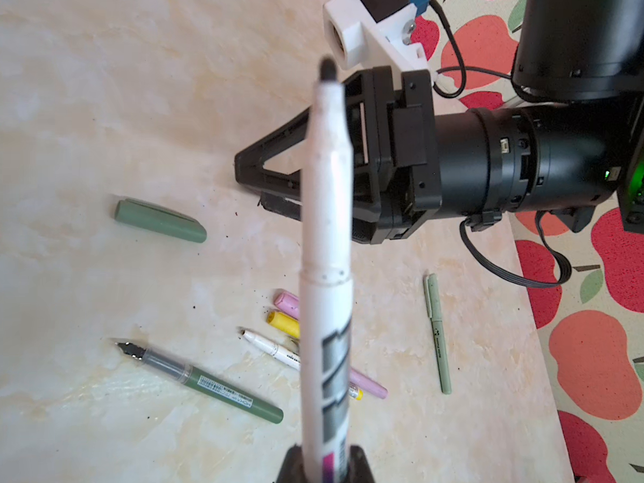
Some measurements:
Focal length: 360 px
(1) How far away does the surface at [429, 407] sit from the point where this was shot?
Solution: 39.9 cm
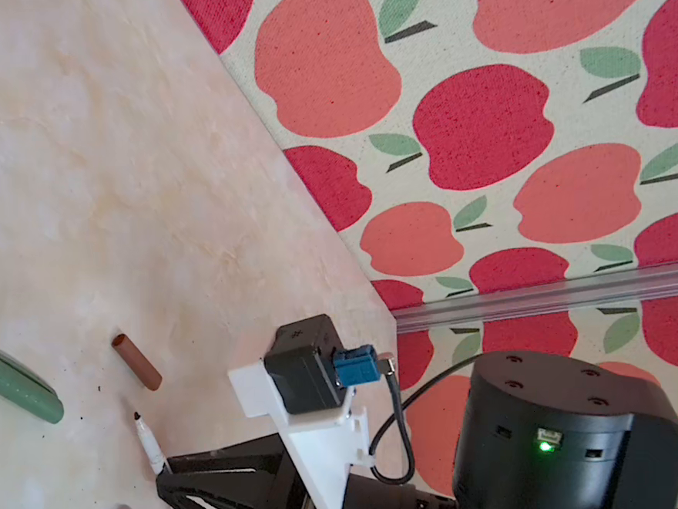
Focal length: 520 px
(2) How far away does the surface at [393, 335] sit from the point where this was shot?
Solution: 94.8 cm
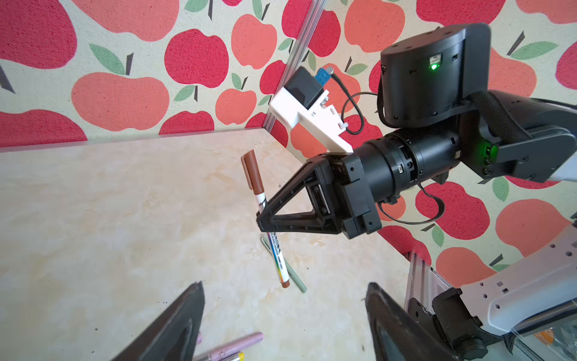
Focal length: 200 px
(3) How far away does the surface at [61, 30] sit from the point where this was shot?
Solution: 34.1 cm
